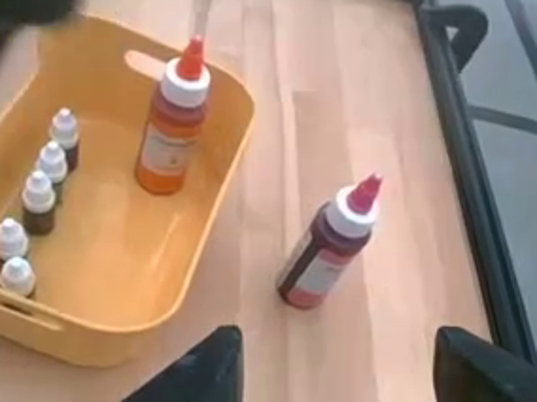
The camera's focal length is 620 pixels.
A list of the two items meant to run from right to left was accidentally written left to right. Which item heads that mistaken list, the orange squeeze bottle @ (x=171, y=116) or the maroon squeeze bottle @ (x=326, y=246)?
the orange squeeze bottle
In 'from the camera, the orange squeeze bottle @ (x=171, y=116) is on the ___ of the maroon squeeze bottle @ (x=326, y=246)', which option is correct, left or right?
left
